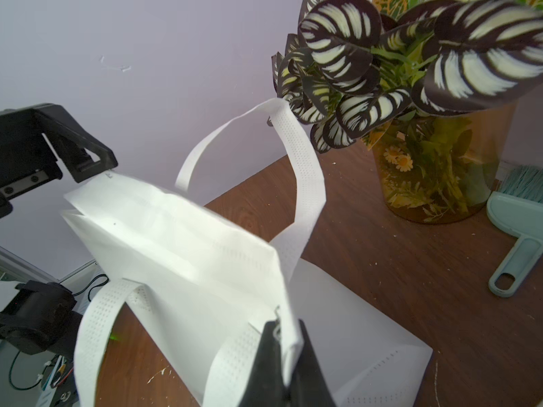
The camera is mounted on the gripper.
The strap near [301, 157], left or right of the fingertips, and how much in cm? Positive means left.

-1.9

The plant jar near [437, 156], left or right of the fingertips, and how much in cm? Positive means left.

-18.8

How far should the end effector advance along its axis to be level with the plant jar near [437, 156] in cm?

20.2

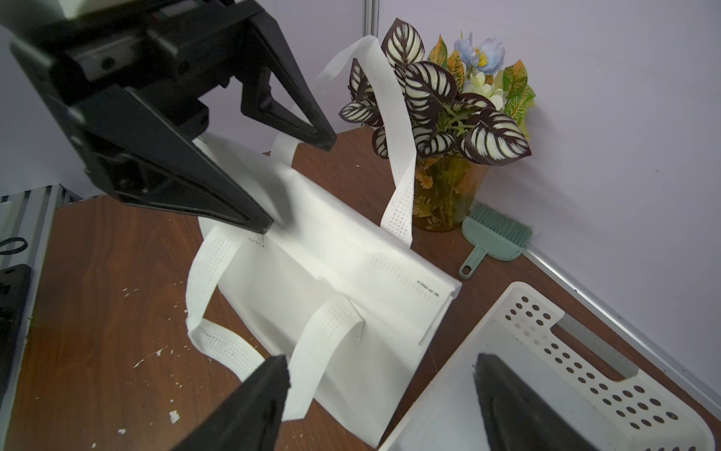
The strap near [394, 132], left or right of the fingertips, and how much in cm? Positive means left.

-1.4

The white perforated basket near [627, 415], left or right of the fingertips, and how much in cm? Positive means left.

-29.3

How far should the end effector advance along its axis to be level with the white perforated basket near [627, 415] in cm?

10.9

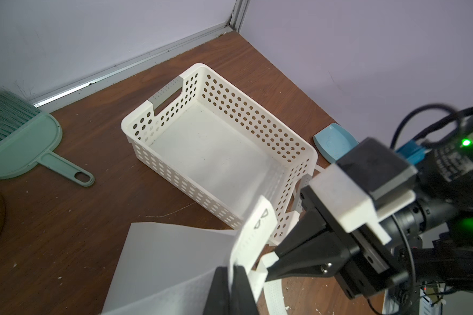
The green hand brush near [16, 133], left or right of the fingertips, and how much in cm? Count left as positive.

32.2

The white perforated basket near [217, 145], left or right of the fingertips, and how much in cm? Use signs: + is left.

2.9

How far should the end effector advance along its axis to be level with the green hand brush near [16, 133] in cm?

20.3

